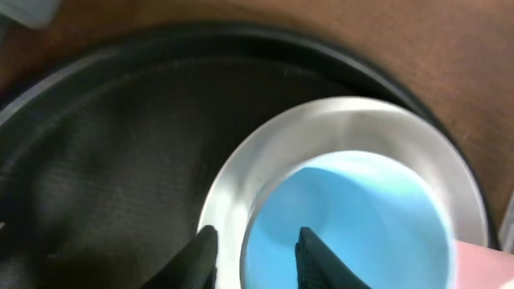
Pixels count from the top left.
So is the light-blue cup near x=352, y=217 closer to the fingertips, or the pale plate near x=229, y=181?
pale plate

